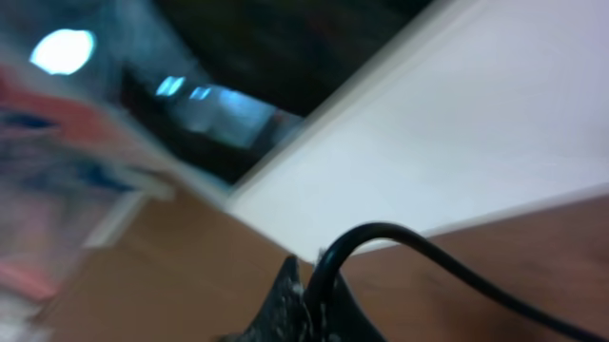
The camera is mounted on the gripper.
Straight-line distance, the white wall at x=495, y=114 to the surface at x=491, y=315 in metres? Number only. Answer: 0.318
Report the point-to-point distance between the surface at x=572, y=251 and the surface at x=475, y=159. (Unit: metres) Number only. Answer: 0.187
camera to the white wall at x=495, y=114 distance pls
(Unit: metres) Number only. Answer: 0.445
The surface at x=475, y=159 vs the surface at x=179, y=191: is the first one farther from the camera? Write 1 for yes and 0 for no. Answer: 0
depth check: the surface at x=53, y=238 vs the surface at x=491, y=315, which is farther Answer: surface at x=53, y=238
